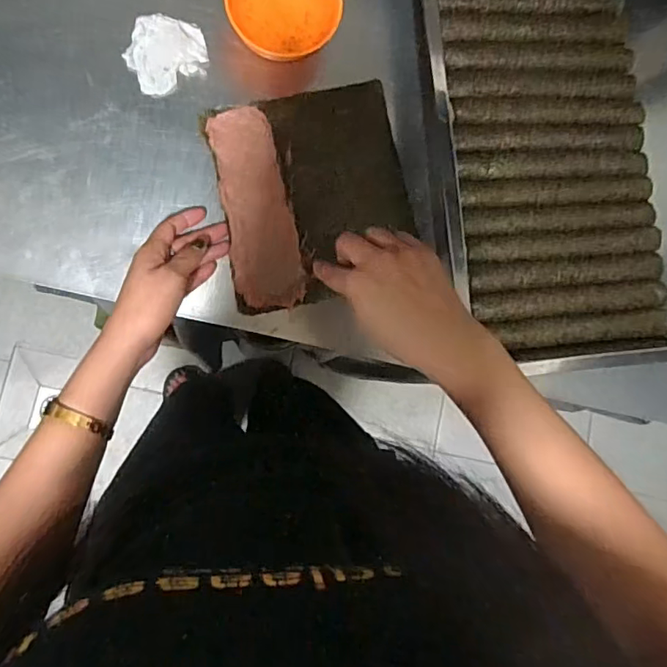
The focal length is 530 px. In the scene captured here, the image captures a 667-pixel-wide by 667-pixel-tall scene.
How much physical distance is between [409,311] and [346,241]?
8.2 centimetres

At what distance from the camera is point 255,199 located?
471 mm

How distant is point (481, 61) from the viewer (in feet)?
1.674

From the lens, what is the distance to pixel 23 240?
1.427 feet

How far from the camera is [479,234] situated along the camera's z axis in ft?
1.670

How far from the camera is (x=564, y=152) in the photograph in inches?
20.79

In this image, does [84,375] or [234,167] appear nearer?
[84,375]

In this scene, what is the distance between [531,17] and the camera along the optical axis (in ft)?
1.722

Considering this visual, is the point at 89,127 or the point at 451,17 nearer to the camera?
the point at 89,127

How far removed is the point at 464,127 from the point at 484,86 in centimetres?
4.9

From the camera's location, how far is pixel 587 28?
0.539 m

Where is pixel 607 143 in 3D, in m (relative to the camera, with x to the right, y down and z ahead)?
(0.268, -0.190, 0.537)

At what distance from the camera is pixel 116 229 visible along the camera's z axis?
458 millimetres

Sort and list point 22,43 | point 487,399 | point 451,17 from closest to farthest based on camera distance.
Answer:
point 487,399
point 22,43
point 451,17

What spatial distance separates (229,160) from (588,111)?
360 millimetres

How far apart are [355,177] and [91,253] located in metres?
0.258

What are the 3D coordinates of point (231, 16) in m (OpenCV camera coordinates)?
(-0.091, -0.290, 0.443)

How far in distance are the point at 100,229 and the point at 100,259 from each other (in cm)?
2.7

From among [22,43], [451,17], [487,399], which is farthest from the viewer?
[451,17]

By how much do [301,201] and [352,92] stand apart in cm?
11.9

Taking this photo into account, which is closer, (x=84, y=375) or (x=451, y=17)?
(x=84, y=375)

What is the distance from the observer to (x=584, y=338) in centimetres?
53.7

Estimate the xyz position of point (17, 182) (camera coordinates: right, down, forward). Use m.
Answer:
(-0.284, -0.135, 0.433)
